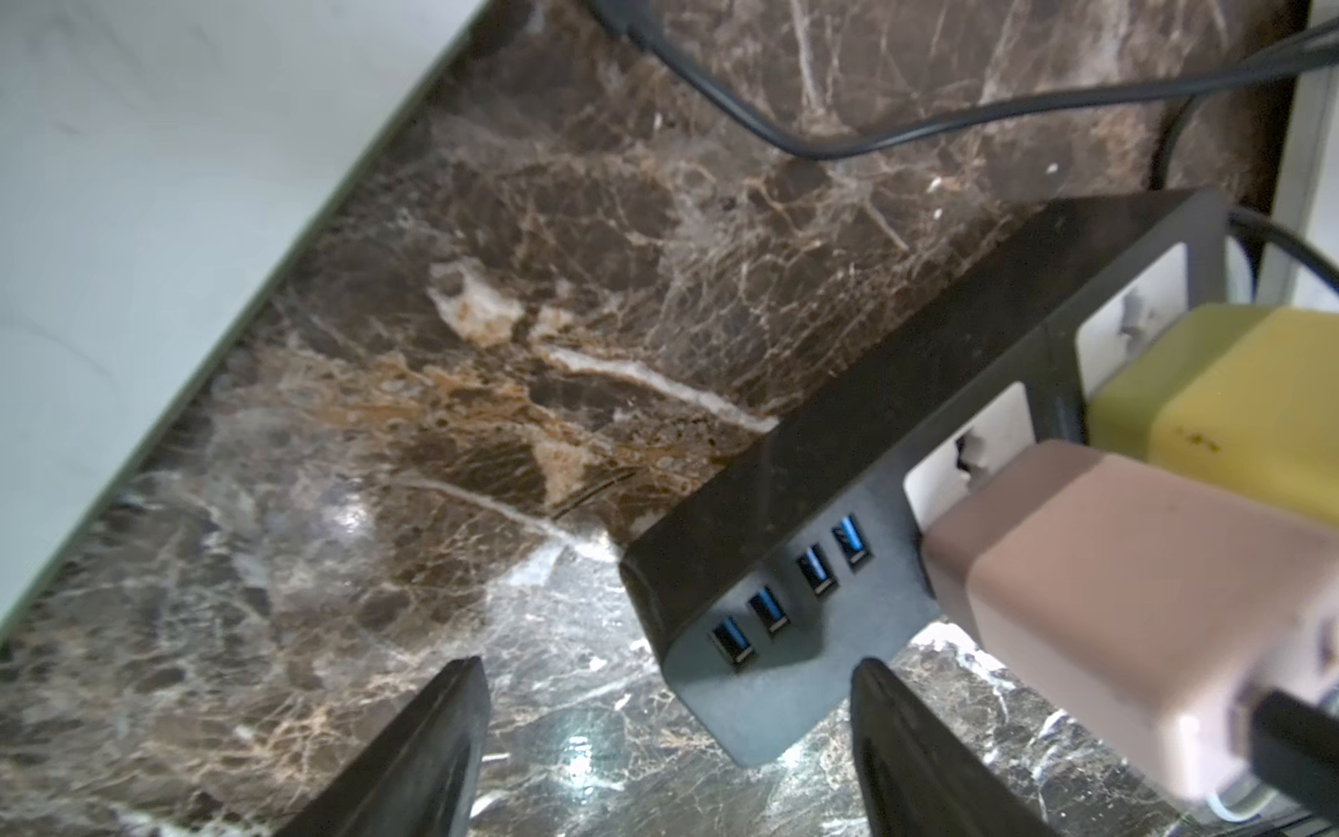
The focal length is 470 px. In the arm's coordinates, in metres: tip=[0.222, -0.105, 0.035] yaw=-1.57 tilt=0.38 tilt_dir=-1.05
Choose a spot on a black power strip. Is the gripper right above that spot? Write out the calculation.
Black power strip: at (774, 579)
Going straight down, the gripper lands at: (663, 682)
Error right in the image: about 0.021 m
Error up in the image: about 0.020 m
Image right, in the arm's axes = (cos(yaw), sin(yaw)) = (cos(-1.57), sin(-1.57)) = (0.001, -1.000)
Image up, in the arm's axes = (-sin(yaw), cos(yaw)) = (1.000, 0.001)
Move = error right * image right + error up * image up = 0.021 * (0.001, -1.000) + 0.020 * (1.000, 0.001) = (0.020, -0.021) m
Goal = tip + move = (0.222, -0.105) + (0.020, -0.021) = (0.242, -0.126) m
Distance to move = sqrt(0.020^2 + (-0.021)^2) = 0.029 m
Lined up (within 0.02 m)? 0.029 >= 0.02, so no
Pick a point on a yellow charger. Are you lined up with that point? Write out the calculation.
Yellow charger: at (1197, 425)
Going straight down, the gripper lands at: (663, 682)
Error right in the image: about 0.099 m
Error up in the image: about 0.048 m
Image right, in the arm's axes = (cos(yaw), sin(yaw)) = (cos(-1.57), sin(-1.57)) = (0.001, -1.000)
Image up, in the arm's axes = (-sin(yaw), cos(yaw)) = (1.000, 0.001)
Move = error right * image right + error up * image up = 0.099 * (0.001, -1.000) + 0.048 * (1.000, 0.001) = (0.048, -0.099) m
Goal = tip + move = (0.222, -0.105) + (0.048, -0.099) = (0.270, -0.204) m
Distance to move = sqrt(0.048^2 + (-0.099)^2) = 0.110 m
Lined up (within 0.02 m)? 0.110 >= 0.02, so no
